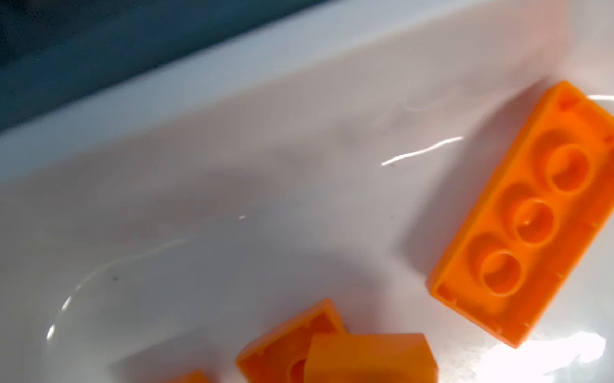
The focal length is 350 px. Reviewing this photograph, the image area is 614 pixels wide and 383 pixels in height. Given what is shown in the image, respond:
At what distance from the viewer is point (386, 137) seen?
9.7 centimetres

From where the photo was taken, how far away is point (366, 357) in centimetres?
7.7

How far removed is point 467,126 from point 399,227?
3.4cm

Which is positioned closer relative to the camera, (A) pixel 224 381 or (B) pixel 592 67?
(B) pixel 592 67

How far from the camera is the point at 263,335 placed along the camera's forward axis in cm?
11.5

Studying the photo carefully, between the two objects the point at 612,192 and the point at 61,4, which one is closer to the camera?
the point at 612,192

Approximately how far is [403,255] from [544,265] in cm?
4.1

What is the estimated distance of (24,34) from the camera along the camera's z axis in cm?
12.0

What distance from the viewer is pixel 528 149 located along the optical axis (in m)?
0.090

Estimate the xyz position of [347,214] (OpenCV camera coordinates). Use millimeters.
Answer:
(13, 7, 108)

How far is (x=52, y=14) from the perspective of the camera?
0.389 feet

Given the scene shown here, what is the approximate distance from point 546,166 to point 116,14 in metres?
0.125

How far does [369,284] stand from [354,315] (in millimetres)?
11

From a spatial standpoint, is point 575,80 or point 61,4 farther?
point 61,4

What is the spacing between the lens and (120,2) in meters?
0.115

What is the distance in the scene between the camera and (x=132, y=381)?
0.122m

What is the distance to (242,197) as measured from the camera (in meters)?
0.105

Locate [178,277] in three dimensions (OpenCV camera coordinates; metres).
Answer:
(-0.039, 0.026, 0.117)

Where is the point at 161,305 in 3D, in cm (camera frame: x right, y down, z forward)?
(-4.5, 3.5, 11.8)
